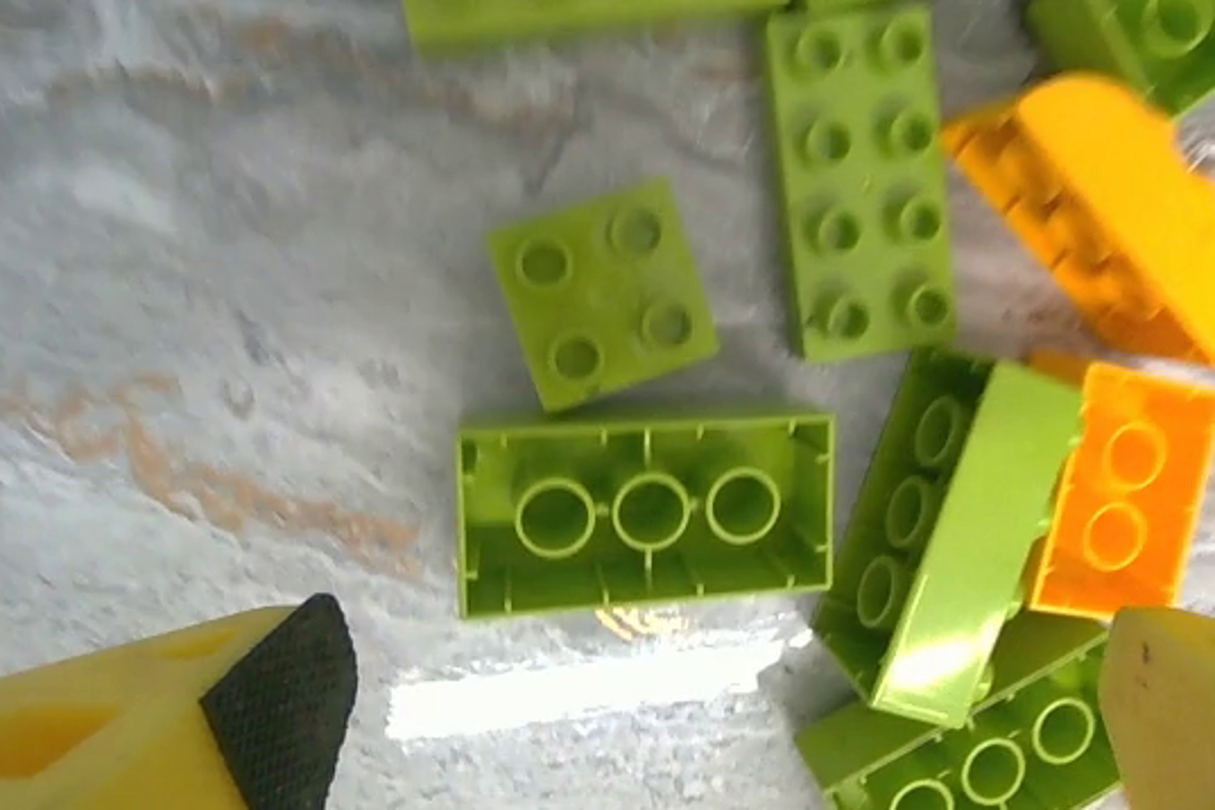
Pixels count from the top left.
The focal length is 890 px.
the upturned green brick end-to-end length: 65 millimetres
the upturned green brick span across: 31 millimetres
the upturned green brick depth: 156 millimetres
